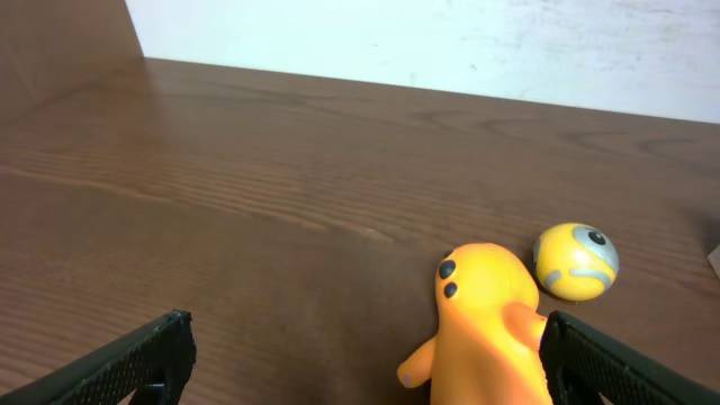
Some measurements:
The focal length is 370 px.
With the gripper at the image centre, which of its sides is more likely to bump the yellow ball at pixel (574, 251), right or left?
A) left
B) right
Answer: B
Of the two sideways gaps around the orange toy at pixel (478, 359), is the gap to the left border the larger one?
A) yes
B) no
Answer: A
